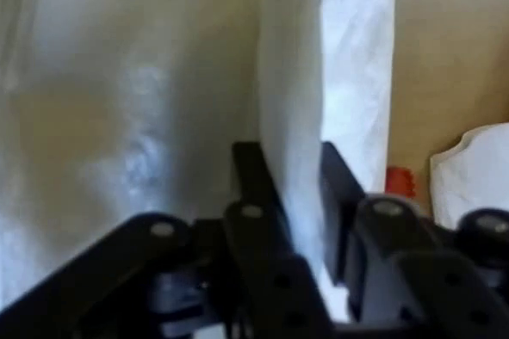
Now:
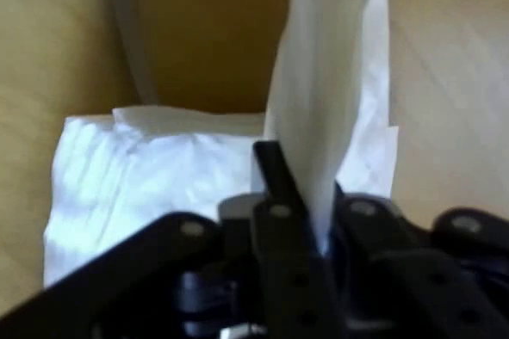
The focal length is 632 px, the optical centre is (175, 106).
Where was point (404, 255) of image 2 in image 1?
on the gripper
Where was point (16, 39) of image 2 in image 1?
out of view
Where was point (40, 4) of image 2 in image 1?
out of view
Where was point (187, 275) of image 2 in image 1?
on the gripper
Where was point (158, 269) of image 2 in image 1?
on the gripper
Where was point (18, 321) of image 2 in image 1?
on the gripper
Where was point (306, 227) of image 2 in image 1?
on the gripper
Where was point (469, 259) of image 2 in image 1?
on the gripper
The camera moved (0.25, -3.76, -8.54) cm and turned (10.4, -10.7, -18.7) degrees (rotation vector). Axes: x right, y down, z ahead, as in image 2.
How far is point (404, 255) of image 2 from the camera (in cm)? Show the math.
Match in image 1: it moves with the camera, so can't triangulate
Depth by eye ≈ 10.4 cm
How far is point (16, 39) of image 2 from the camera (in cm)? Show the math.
Match in image 1: out of view, so can't triangulate
Depth by eye ≈ 19.9 cm
